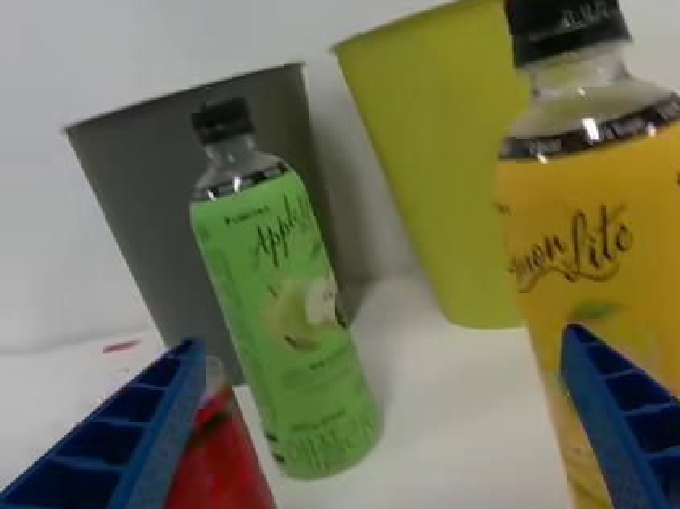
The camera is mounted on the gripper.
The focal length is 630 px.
1. Suppose the frame gets spun around a half turn. Would the green bottle located at (261, 245) then be to the right or left of the yellow bottle located at (616, 205)?
Right.
2. Looking from the camera, where would a wedge on the yellow bottle located at (616, 205) stop it from drifting sideways into the green bottle located at (261, 245), left or right?
Left.
